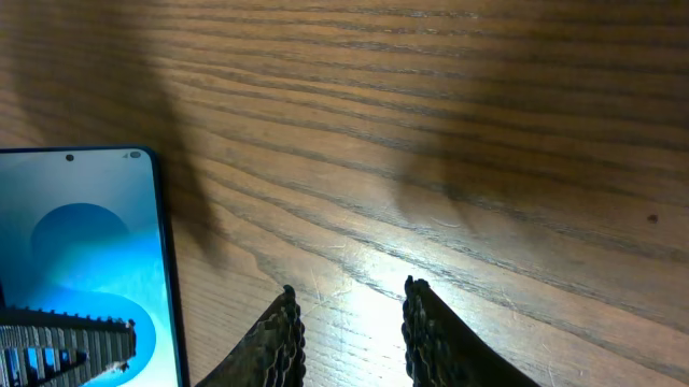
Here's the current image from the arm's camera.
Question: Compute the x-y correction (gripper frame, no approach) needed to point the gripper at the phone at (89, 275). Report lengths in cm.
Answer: Move the gripper 12.8 centimetres left and 4.1 centimetres down.

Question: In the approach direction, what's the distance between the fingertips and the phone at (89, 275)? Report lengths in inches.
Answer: The phone at (89, 275): 2.7 inches.

